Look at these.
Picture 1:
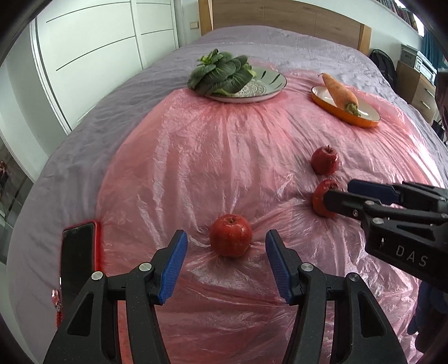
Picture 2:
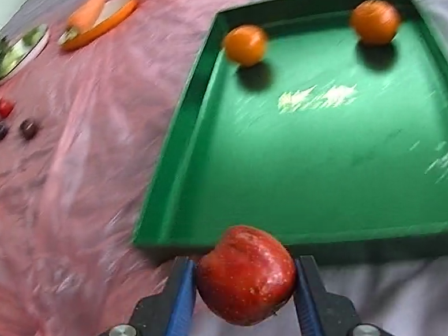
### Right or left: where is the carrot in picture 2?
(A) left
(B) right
(A)

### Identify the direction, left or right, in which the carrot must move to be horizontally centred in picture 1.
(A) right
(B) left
(B)

